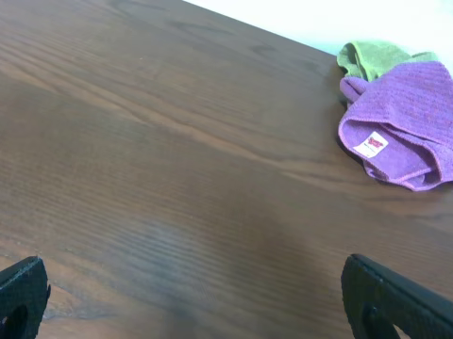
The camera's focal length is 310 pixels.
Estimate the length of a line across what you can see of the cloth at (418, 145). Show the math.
Physical size ≈ 15.8 cm
Edges: (402, 64), (427, 189)
Apparent size = √((427 − 402)² + (189 − 64)²) = 127 px
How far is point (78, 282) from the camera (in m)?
0.206
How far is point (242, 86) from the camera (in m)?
0.412
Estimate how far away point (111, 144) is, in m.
0.291
